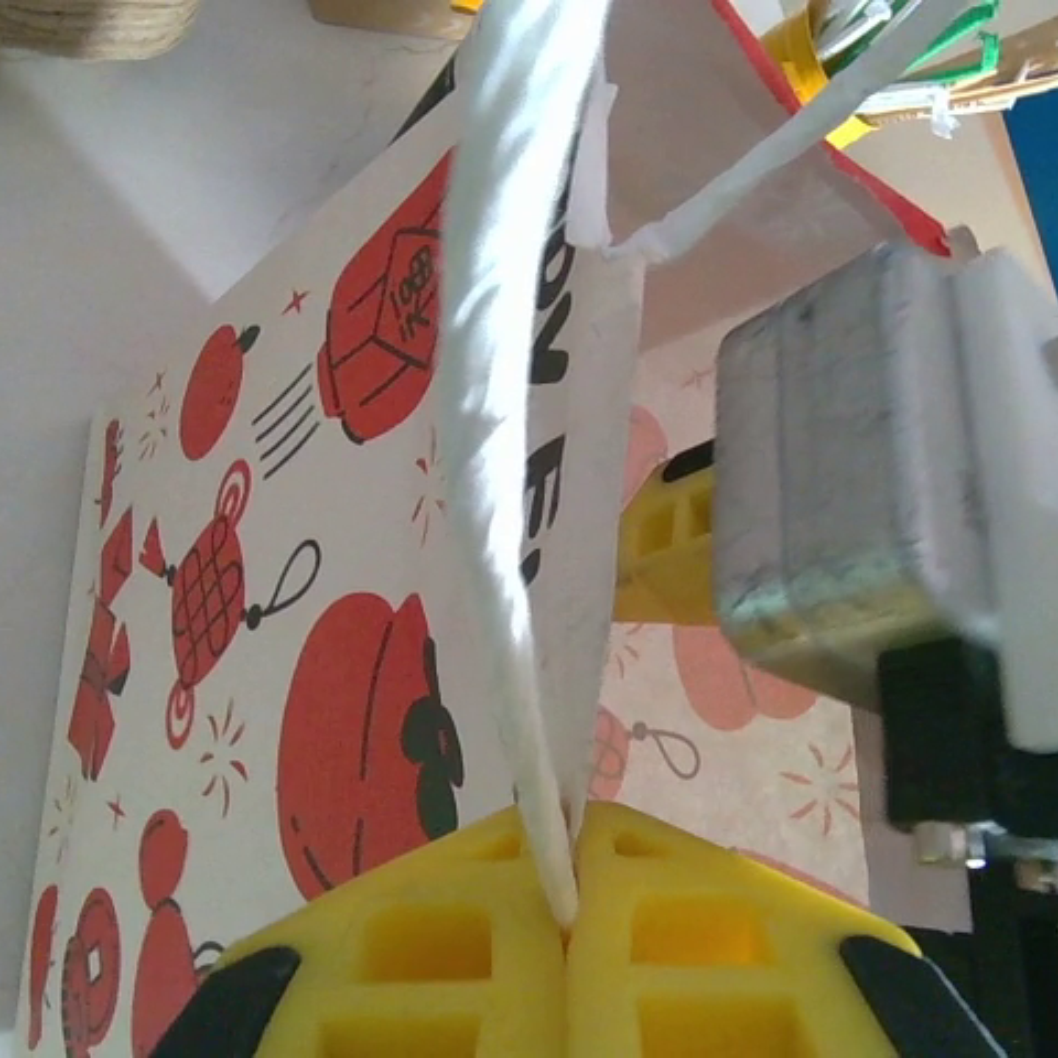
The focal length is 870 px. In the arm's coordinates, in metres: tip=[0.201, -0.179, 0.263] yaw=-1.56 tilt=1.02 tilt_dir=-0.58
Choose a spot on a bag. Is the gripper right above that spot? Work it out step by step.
Bag: pixel (272, 728)
Going straight down, the gripper lands at: (179, 843)
Offset right in the image ~ 0.004 m
Offset up in the image ~ 0.021 m
Image right, in the arm's axes = (cos(yaw), sin(yaw)) = (cos(-1.56), sin(-1.56)) = (0.011, -1.000)
Image up, in the arm's axes = (-sin(yaw), cos(yaw)) = (1.000, 0.011)
Move = offset right * image right + offset up * image up = 0.004 * (0.011, -1.000) + 0.021 * (1.000, 0.011) = (0.021, -0.004) m
Goal = tip + move = (0.201, -0.179) + (0.021, -0.004) = (0.222, -0.183) m
Distance to move = sqrt(0.021**2 + (-0.004)**2) = 0.021 m
Lined up (within 0.02 m)? 0.021 >= 0.02, so no
